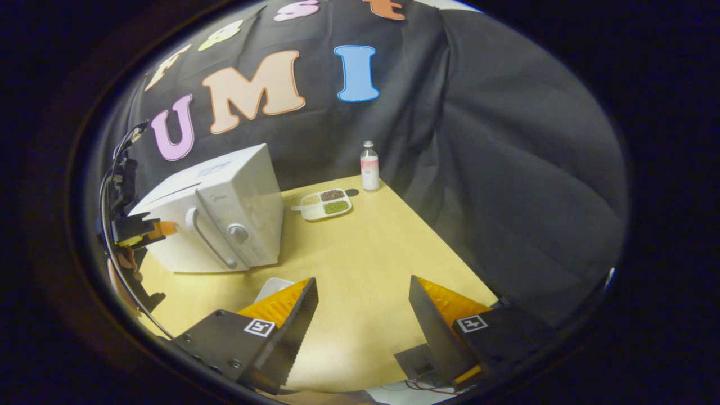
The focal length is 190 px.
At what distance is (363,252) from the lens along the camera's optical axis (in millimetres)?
401

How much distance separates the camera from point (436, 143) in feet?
2.57

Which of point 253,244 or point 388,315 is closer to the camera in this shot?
point 388,315

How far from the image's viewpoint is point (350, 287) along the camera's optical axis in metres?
0.32

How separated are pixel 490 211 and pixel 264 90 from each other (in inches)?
41.72

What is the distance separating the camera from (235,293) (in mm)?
290

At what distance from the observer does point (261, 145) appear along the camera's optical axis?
1.442ft

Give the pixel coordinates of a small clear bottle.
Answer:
[369, 166]

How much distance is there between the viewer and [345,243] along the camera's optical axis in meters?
0.43

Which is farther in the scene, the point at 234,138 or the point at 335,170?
the point at 335,170

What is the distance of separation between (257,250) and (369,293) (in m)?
0.25

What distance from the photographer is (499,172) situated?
21.81 inches

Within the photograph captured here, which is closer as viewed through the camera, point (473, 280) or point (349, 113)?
point (473, 280)

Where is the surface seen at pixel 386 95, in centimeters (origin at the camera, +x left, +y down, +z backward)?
(-10.6, -51.0, -58.9)

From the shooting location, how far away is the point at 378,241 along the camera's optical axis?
428mm

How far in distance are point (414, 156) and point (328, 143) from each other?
1.374 feet

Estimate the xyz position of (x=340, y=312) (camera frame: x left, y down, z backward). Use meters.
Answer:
(0.035, 0.214, -0.270)

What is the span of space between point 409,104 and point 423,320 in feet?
2.68
